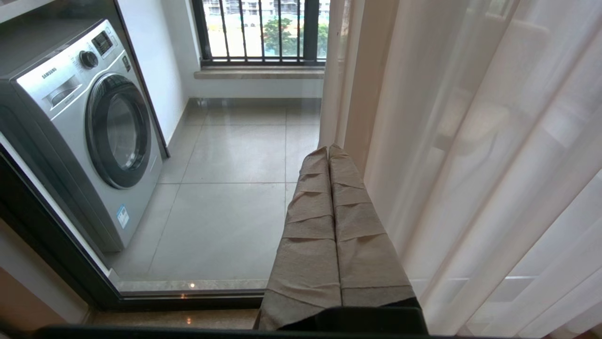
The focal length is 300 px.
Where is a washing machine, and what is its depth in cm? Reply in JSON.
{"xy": [78, 127], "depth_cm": 98.0}
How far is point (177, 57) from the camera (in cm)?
185.6
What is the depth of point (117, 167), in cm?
117.0
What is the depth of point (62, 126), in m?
0.92
